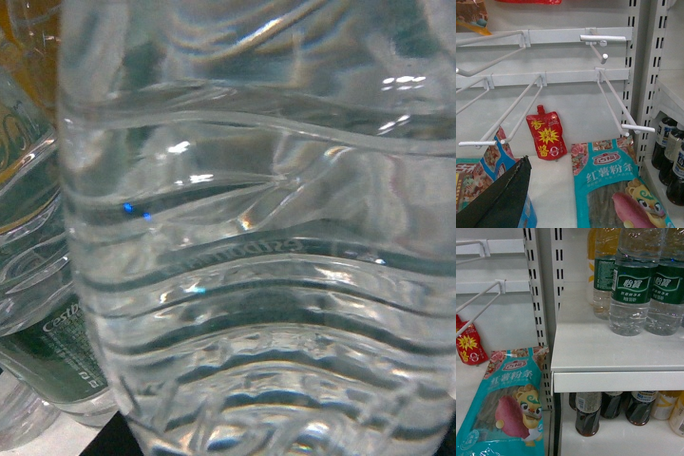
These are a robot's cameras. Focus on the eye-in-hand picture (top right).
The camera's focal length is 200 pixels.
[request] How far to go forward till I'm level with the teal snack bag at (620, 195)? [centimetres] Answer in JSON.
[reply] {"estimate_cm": 22.2}
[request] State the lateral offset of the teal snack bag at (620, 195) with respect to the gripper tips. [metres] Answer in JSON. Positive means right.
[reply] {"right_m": 0.054}
